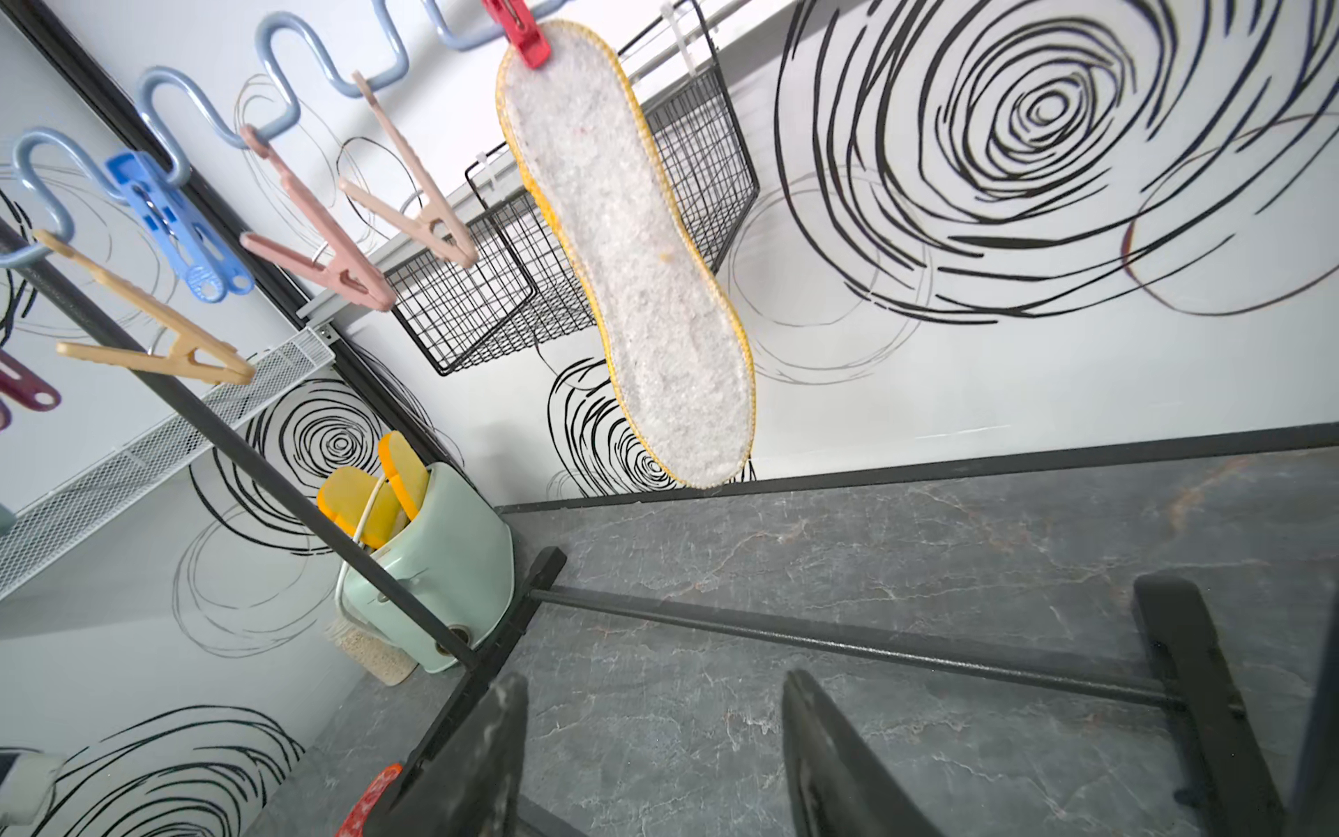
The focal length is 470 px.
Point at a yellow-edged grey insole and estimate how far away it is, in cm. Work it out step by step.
Pixel: (574, 126)
Edges: (579, 276), (686, 230)
Span in the image = √((686 - 579)² + (276 - 230)²) = 116 px
Real span ≈ 5.7 cm
Depth = focal length × real span / span in the image = 470 × 5.7 / 116 = 23.1 cm
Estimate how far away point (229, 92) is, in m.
0.541
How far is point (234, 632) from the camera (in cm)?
63.3
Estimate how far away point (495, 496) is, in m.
0.888
